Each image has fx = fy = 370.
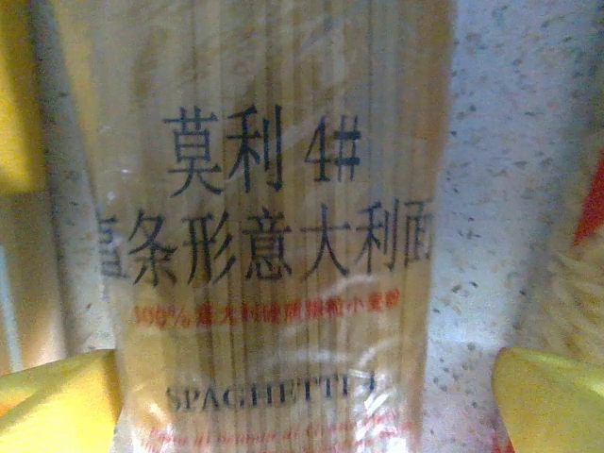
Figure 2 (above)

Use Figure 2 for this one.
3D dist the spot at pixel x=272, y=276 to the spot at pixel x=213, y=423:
4 cm.
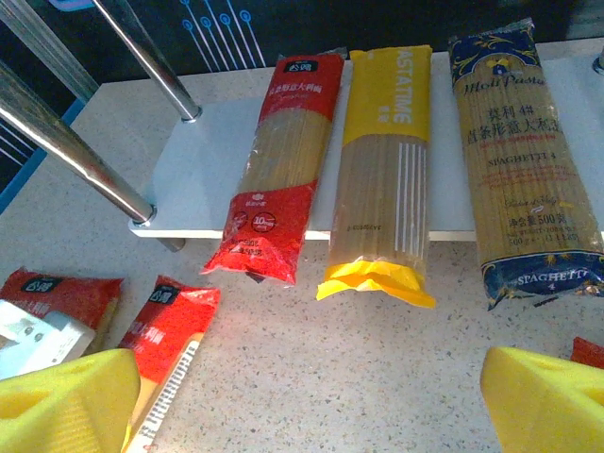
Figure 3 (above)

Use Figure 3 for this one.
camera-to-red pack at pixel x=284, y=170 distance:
34 cm.
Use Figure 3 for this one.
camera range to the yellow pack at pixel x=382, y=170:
31 cm.
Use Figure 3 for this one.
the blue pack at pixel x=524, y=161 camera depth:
28 cm.
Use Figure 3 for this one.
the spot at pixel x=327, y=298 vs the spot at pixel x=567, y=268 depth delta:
14 cm.
